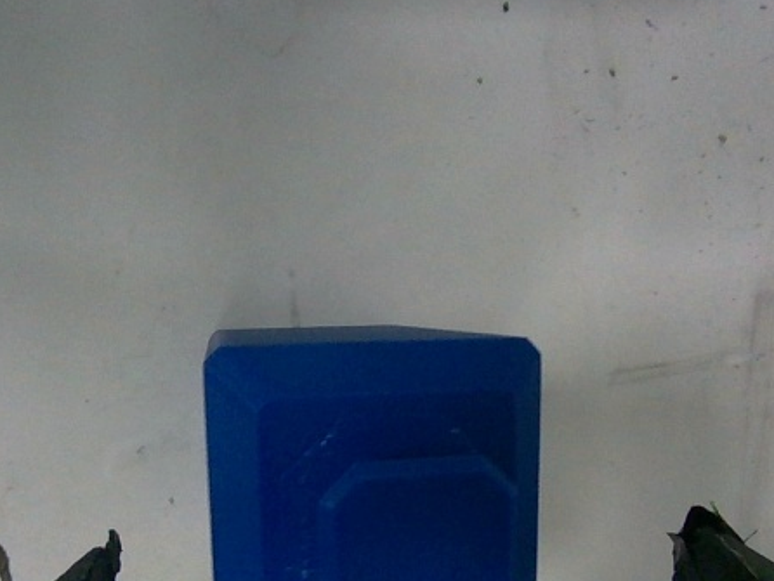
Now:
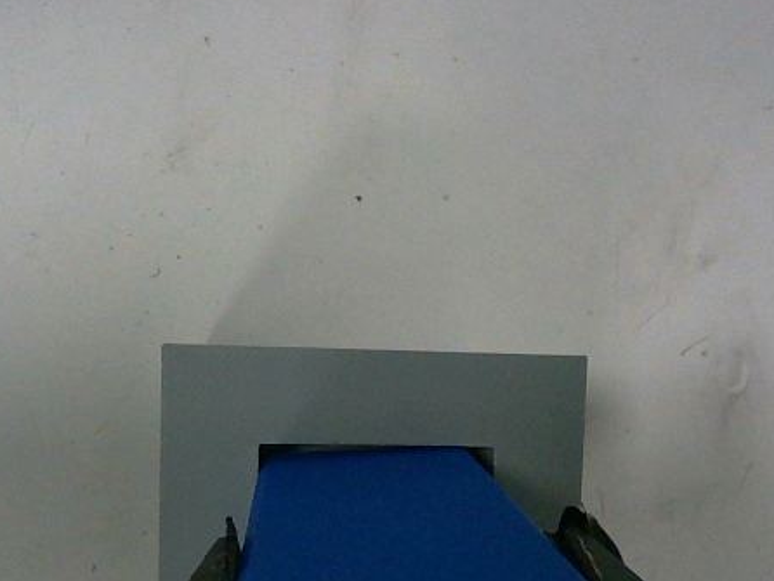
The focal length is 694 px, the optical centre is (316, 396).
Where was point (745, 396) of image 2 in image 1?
out of view
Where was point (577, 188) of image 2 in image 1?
out of view
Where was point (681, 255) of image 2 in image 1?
out of view
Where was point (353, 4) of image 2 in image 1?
out of view
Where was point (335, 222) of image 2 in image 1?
out of view
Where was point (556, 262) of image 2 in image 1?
out of view
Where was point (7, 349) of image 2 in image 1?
out of view
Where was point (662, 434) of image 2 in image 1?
out of view
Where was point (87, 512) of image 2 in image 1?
out of view
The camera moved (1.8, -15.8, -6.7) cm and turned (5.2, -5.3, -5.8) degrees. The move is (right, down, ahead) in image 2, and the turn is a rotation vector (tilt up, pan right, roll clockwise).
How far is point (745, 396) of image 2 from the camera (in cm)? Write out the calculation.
Same point in image 1: out of view, so can't triangulate
Estimated depth ≈ 22.8 cm
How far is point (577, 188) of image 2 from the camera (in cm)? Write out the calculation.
Same point in image 1: out of view, so can't triangulate
Estimated depth ≈ 21.9 cm
